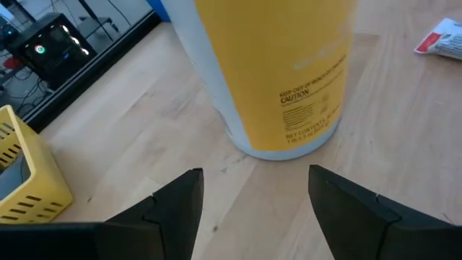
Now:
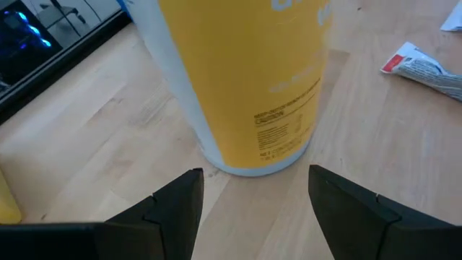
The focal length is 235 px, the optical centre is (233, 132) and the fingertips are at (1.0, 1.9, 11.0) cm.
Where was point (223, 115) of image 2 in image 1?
[249, 95]
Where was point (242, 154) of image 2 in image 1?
[269, 136]
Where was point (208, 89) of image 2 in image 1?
[233, 67]
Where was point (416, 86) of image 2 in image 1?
[456, 65]
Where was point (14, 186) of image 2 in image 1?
[65, 174]
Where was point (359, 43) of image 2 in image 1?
[389, 24]
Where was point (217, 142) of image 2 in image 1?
[244, 124]
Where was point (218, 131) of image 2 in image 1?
[244, 112]
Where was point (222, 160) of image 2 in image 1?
[249, 144]
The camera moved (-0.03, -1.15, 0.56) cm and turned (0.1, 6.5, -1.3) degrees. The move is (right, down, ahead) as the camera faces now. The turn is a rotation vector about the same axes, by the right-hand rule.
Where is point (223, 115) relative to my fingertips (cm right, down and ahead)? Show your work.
Same point in image 1: (249, 95)
Lens distortion: small
Corrected for the turn = (249, 95) rotated by (-0.1, -6.5, 1.3) degrees = (223, 96)
Disparity in y = 96 - 115 = -19 px
Pixels from centre = 96 - 132 = -36 px
Depth = (focal length · move down - pixels from centre · move ahead) / disparity = (235 · (-1.15) - (-36) · 0.56) / (-19) = (-270.25 - (-20.16)) / (-19) = -250.09 / (-19) = 13.2 cm
Right of the camera = (x - centre x) · depth / focal length = (223 - 233) · 13.2 / 235 = -0.6 cm
Down from the camera = (y - centre y) · depth / focal length = (115 - 132) · 13.2 / 235 = -1.0 cm
Offset = (right, down, depth) - fingertips = (-0.6, -1.0, 13.2) - (1.0, 1.9, 11.0) = (-1.6, -2.9, 2.2) cm
Between the fingers? no
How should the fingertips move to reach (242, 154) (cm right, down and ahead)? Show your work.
Same point in image 1: (269, 136)
Lens distortion: small
Corrected for the turn = (269, 136) rotated by (-0.1, -6.5, 1.3) degrees = (242, 137)
Disparity in y = 137 - 154 = -17 px
Pixels from centre = 137 - 132 = 5 px
Depth = (focal length · move down - pixels from centre · move ahead) / disparity = (235 · (-1.15) - 5 · 0.56) / (-17) = (-270.25 - 2.8) / (-17) = -273.05 / (-17) = 16.1 cm
Right of the camera = (x - centre x) · depth / focal length = (242 - 233) · 16.1 / 235 = 0.6 cm
Down from the camera = (y - centre y) · depth / focal length = (154 - 132) · 16.1 / 235 = 1.5 cm
Offset = (right, down, depth) - fingertips = (0.6, 1.5, 16.1) - (1.0, 1.9, 11.0) = (-0.4, -0.4, 5.1) cm
Between the fingers? no
